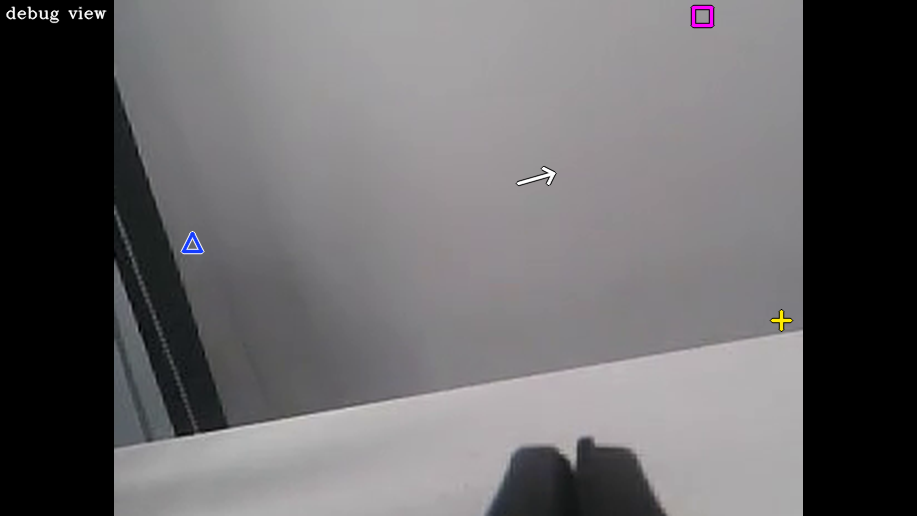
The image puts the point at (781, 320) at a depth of 1.21 m.
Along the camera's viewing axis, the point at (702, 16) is 1.13 m out.
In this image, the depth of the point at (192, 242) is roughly 1.32 m.
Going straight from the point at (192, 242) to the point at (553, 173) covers 0.44 m.
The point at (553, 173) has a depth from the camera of 1.21 m.
